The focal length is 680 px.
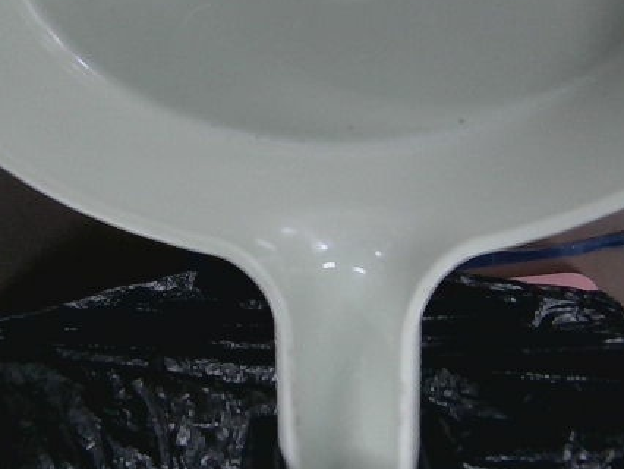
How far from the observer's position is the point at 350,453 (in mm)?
151

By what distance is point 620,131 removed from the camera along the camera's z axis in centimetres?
17.1

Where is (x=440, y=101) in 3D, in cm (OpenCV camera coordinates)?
(3.8, -4.0, 20.3)

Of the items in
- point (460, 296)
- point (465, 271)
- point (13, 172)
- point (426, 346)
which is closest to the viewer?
point (13, 172)

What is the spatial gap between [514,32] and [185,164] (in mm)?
103

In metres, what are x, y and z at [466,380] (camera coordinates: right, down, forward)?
(0.049, 0.046, 0.220)

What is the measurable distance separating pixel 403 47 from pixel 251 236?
0.264ft

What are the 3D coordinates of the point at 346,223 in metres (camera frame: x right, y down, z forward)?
(0.008, -0.003, 0.168)

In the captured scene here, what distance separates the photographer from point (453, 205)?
173mm

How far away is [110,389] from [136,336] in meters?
0.037

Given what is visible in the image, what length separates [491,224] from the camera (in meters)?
0.161

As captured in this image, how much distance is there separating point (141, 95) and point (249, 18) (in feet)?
0.130

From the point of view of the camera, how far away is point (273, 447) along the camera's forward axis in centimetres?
14.3

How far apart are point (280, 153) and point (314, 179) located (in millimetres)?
17

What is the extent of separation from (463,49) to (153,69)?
92mm

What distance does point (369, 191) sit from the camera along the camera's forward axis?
18.2 centimetres

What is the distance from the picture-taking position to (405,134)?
20.2 cm

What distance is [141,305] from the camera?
0.284 m

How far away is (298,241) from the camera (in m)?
0.164

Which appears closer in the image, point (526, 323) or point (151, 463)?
point (151, 463)

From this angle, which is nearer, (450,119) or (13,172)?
(13,172)

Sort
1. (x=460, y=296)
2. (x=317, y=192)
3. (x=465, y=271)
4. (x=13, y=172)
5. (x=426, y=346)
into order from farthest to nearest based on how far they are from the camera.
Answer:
(x=465, y=271), (x=460, y=296), (x=426, y=346), (x=317, y=192), (x=13, y=172)

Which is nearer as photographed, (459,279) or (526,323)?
(526,323)
